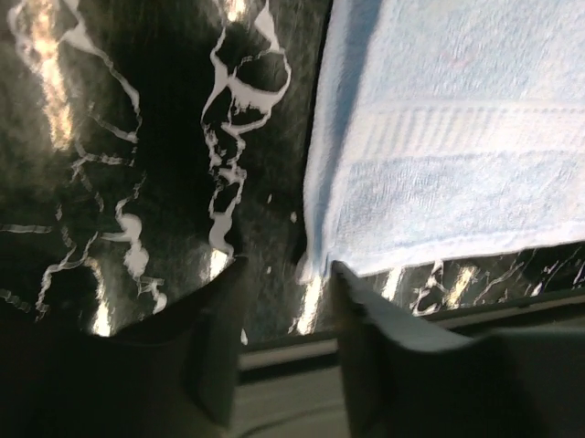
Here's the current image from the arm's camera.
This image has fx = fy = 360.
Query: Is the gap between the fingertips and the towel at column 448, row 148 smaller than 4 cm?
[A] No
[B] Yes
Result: A
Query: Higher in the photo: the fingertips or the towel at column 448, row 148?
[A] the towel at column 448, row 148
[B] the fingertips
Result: A
